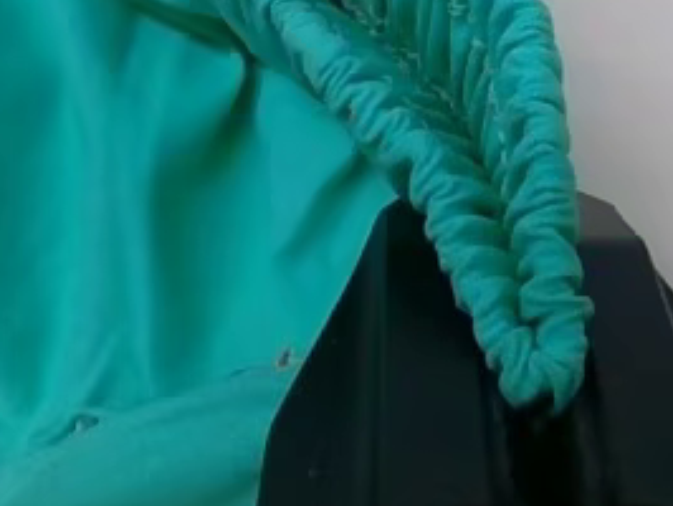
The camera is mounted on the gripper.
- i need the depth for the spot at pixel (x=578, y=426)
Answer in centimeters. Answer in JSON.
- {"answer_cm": 6.3}
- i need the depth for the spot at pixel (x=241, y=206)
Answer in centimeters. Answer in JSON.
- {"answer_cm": 12.2}
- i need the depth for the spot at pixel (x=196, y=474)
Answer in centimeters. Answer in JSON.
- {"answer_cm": 10.2}
